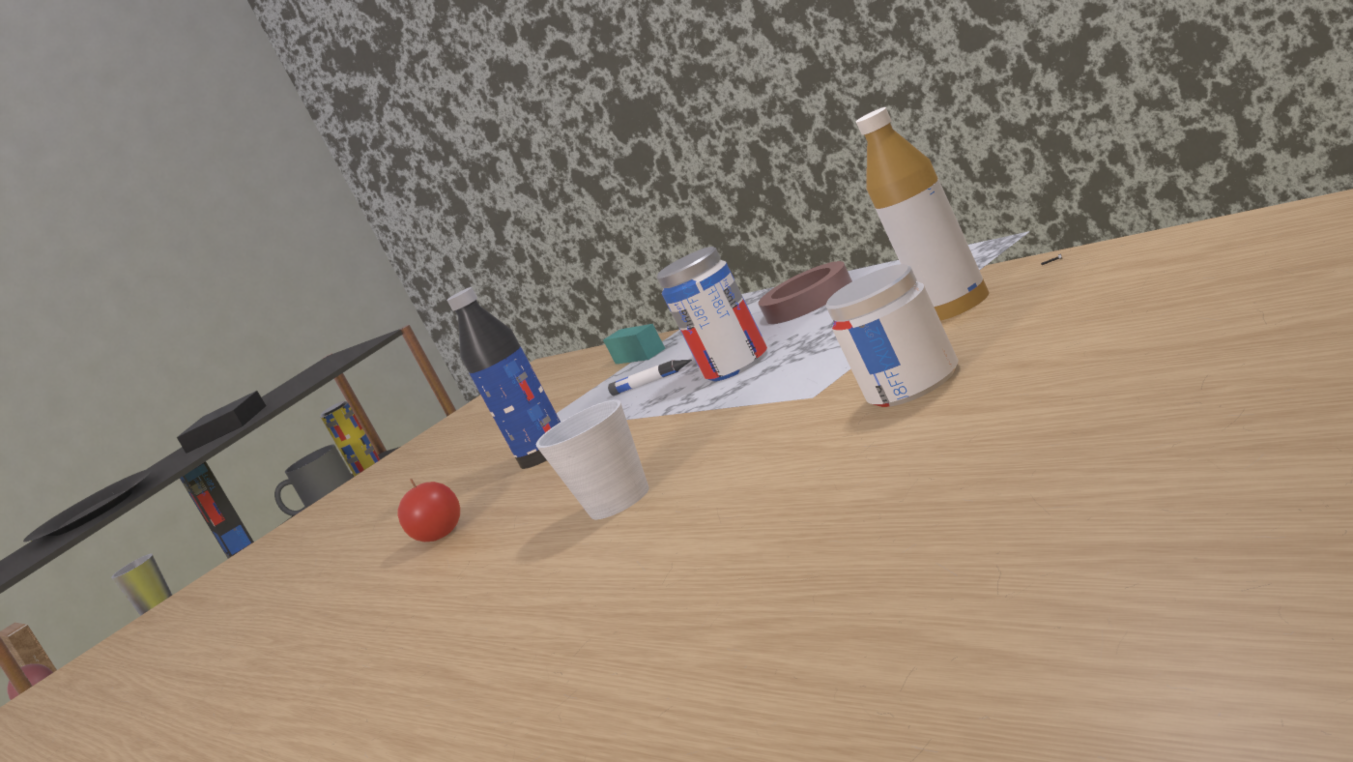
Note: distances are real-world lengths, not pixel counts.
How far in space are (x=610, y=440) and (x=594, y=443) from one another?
0.015m

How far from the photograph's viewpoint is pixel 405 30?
191.46 inches

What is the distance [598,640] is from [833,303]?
0.354 m

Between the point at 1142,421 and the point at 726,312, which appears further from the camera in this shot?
the point at 726,312

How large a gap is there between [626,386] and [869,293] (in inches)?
22.69

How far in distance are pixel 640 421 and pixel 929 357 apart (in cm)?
45.0

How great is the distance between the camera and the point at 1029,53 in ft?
12.266

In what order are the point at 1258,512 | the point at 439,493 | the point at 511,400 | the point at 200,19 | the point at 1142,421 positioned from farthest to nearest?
the point at 200,19 → the point at 511,400 → the point at 439,493 → the point at 1142,421 → the point at 1258,512

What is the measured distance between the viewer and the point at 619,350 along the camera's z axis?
188.2cm

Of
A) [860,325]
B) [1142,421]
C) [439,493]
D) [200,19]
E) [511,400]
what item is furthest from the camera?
[200,19]

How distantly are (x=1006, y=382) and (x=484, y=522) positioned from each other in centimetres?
58.3

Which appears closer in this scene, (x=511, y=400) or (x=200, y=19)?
(x=511, y=400)

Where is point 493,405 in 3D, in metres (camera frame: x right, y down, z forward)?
(-0.198, 0.027, 1.600)

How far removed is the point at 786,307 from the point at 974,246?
22.0cm

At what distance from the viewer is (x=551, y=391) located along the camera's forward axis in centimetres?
194.6

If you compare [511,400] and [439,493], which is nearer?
[439,493]

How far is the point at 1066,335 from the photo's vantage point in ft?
3.886

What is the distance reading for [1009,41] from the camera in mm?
3752

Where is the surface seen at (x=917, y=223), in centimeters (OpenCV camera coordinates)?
(22.1, -14.4, 136.1)

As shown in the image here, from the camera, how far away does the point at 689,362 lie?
1.692m

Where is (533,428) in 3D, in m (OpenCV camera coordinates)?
(-0.154, 0.052, 1.600)

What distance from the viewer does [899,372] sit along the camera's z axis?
1202 mm

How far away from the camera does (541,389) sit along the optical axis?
5.301ft
